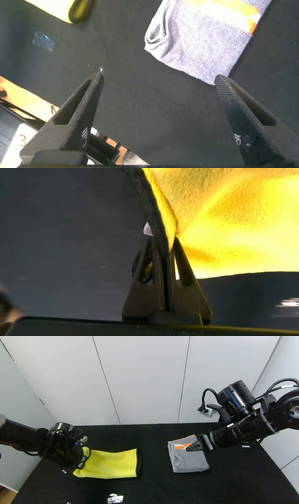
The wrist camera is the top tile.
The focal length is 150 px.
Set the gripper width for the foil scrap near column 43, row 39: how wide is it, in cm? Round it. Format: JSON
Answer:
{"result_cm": 3}
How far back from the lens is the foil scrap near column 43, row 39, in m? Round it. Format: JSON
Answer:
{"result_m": 0.37}
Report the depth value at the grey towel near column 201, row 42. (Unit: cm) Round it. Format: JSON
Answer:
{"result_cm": 26}
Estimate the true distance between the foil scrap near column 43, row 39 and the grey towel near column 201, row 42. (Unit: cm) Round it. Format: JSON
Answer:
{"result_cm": 37}
